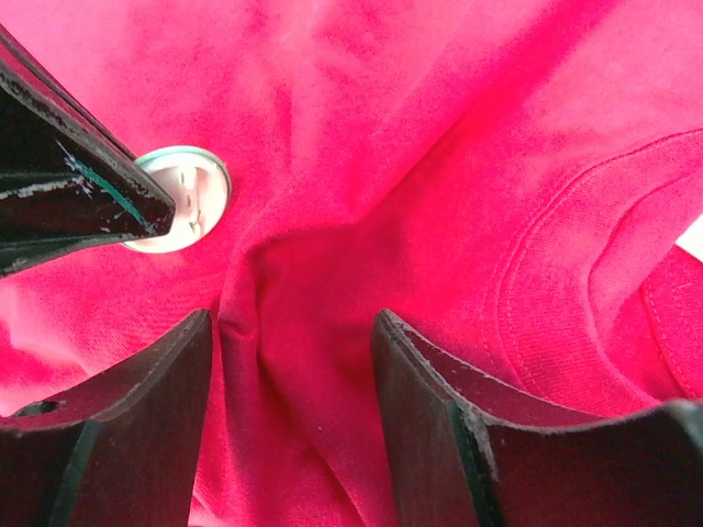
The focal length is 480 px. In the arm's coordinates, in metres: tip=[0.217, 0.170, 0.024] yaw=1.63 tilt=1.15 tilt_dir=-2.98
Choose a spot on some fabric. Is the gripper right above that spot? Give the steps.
Fabric: pixel (481, 148)
Going straight down, the gripper lands at: (291, 318)
Error right in the picture ≈ 0.065 m
Error up in the picture ≈ 0.057 m
Picture right, in the arm's axes = (cos(yaw), sin(yaw)) = (cos(1.63), sin(1.63)) = (-0.059, 0.998)
Picture up, in the arm's axes = (-sin(yaw), cos(yaw)) = (-0.998, -0.059)
Move = error right × picture right + error up × picture up = 0.065 × (-0.059, 0.998) + 0.057 × (-0.998, -0.059) = (-0.061, 0.062) m
Target = tip + move = (0.217, 0.170) + (-0.061, 0.062) = (0.156, 0.232) m
Length of the move = √((-0.061)² + 0.062²) = 0.087 m
Lined up (within 0.02 m)? 0.087 ≥ 0.02, so no
